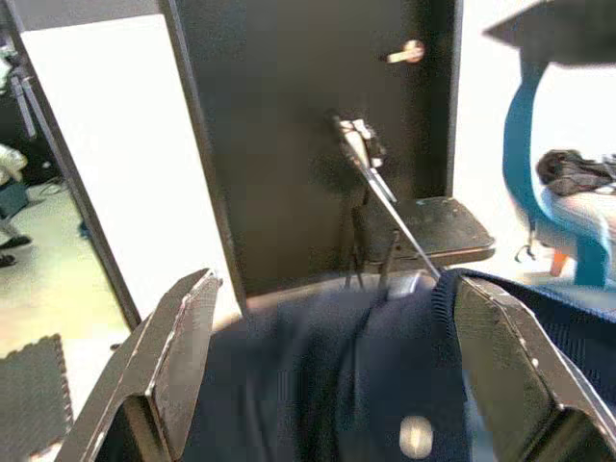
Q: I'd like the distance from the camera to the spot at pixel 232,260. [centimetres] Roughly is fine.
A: 117cm
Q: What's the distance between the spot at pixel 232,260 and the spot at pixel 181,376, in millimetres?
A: 1112mm
